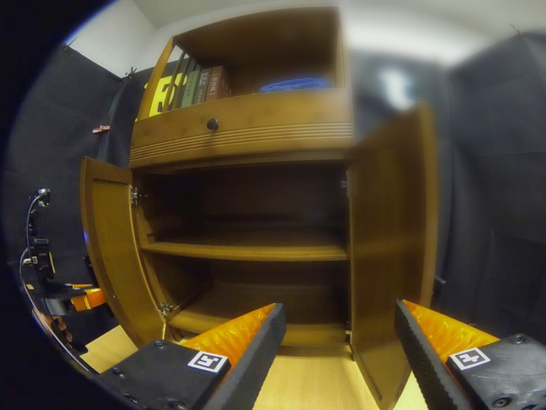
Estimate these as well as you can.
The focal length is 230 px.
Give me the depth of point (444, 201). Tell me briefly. Point (444, 201) sits 934 mm from the camera.
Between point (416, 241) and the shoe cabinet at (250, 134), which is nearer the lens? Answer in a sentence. Looking at the shoe cabinet at (250, 134) and point (416, 241), what sits nearer the lens is point (416, 241).
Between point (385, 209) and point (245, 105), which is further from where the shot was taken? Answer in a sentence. Seen from the camera, of point (245, 105) and point (385, 209) the further one is point (245, 105).
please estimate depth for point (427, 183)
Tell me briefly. The depth of point (427, 183) is 134 mm.
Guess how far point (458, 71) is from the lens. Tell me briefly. In camera coordinates, point (458, 71) has a depth of 762 mm.
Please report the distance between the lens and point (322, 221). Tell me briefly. The distance between the lens and point (322, 221) is 812 mm.
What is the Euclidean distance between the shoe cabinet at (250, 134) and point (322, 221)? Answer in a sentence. In the real scene, the shoe cabinet at (250, 134) and point (322, 221) are separated by 491 mm, point to point.
